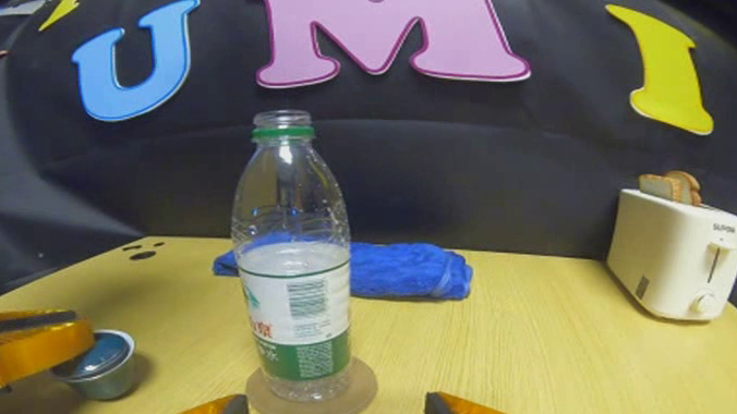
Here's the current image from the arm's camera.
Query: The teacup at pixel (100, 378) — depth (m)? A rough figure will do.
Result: 0.17 m.
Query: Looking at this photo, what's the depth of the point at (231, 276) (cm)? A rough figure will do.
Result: 47 cm.
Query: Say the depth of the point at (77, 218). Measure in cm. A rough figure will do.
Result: 62 cm.
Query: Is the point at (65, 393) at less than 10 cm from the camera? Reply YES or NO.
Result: NO.
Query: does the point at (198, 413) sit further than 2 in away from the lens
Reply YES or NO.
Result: YES.
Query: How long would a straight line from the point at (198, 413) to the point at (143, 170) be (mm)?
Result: 706 mm.
